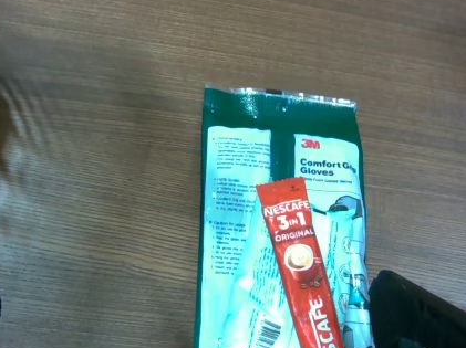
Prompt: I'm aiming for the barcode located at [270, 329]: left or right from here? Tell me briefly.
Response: The barcode located at [270, 329] lies to the gripper's right.

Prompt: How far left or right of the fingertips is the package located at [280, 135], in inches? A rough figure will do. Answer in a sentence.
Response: Laterally, the package located at [280, 135] lies away from the gripper tips by 3 in to the right.

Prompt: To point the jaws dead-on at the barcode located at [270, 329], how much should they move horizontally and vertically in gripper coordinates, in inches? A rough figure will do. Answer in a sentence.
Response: It's 2 in to the right and 5 in down in the gripper's frame.

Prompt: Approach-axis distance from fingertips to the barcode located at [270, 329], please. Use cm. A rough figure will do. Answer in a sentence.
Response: Projected onto the approach axis, the distance from the fingertips to the barcode located at [270, 329] comes to 8 cm.

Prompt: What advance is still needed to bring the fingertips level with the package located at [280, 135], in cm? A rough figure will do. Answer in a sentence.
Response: Counting only the direction the gripper points, the package located at [280, 135] is ahead of the jaw tips by 20 cm.

